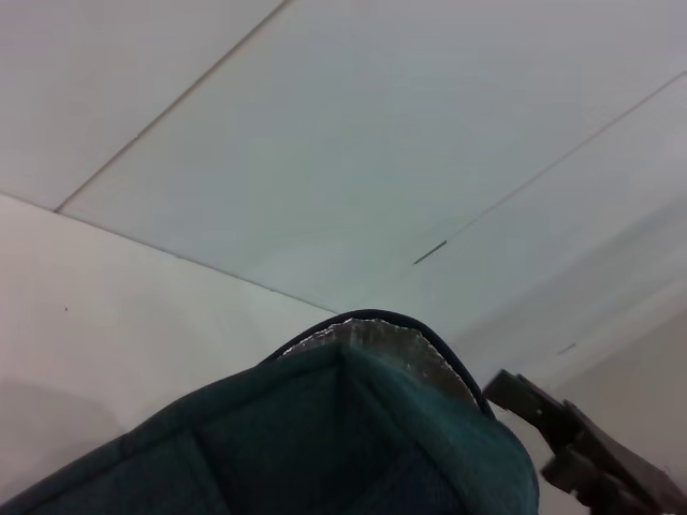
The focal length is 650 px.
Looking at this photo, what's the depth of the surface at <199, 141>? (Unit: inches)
16.9 inches
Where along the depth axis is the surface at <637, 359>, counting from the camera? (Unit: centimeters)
157.5 centimeters
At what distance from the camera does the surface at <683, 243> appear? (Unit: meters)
1.072 meters
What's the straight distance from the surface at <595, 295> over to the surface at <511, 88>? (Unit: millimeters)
685 millimeters
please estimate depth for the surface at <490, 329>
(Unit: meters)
1.019 meters
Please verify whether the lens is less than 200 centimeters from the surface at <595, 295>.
yep
